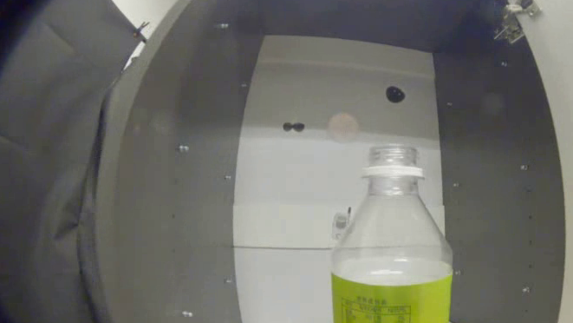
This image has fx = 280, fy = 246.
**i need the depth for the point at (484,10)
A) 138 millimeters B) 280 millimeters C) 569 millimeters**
B) 280 millimeters

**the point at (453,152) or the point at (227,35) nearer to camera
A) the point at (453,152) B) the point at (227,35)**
B) the point at (227,35)

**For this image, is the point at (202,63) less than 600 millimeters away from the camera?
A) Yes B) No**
A) Yes

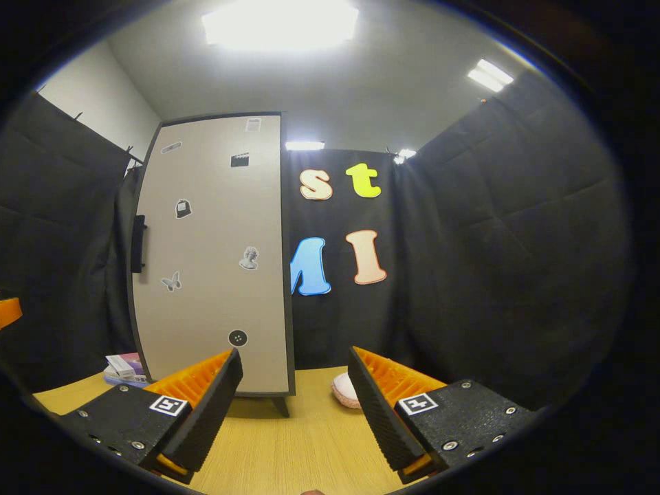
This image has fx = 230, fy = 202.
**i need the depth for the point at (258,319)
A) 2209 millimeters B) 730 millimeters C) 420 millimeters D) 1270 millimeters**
C) 420 millimeters

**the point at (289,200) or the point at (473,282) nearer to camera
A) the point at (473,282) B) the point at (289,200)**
B) the point at (289,200)

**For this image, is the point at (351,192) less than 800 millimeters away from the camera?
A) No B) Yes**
A) No

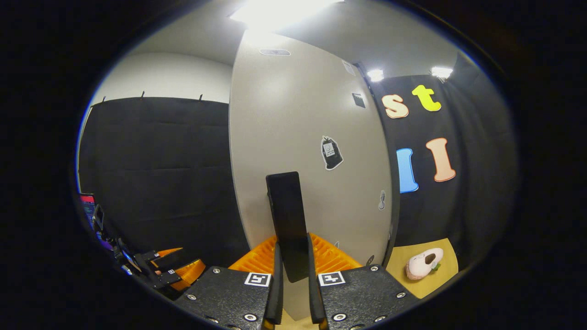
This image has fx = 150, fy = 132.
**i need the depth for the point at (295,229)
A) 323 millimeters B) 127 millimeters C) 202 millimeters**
B) 127 millimeters

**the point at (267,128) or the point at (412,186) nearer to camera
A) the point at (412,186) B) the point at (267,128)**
B) the point at (267,128)

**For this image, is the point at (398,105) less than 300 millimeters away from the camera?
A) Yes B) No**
B) No

